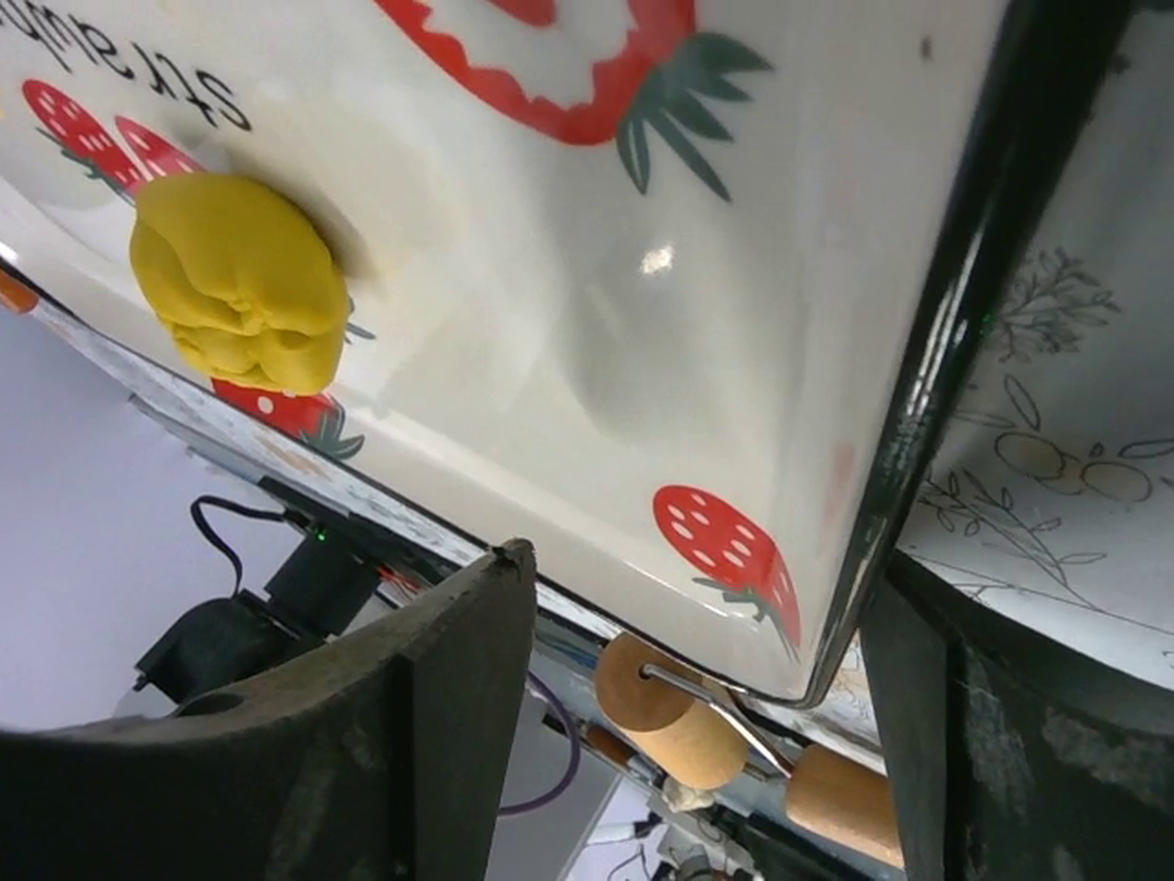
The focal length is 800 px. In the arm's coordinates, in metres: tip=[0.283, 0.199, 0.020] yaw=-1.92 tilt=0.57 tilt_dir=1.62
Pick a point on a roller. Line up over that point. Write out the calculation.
Roller: at (672, 711)
Where the gripper would land: (728, 493)
Error right in the picture ≈ -0.006 m
Error up in the picture ≈ -0.152 m
Picture right, in the arm's axes = (cos(yaw), sin(yaw)) = (cos(-1.92), sin(-1.92)) = (-0.342, -0.940)
Picture up, in the arm's axes = (-sin(yaw), cos(yaw)) = (0.940, -0.342)
Move = error right * picture right + error up * picture up = -0.006 * (-0.342, -0.940) + (-0.152) * (0.940, -0.342) = (-0.141, 0.058) m
New position = tip + move = (0.283, 0.199) + (-0.141, 0.058) = (0.142, 0.257) m
Distance to move = sqrt((-0.141)^2 + 0.058^2) = 0.152 m
Lined up to begin with (within 0.02 m)? 0.152 >= 0.02, so no
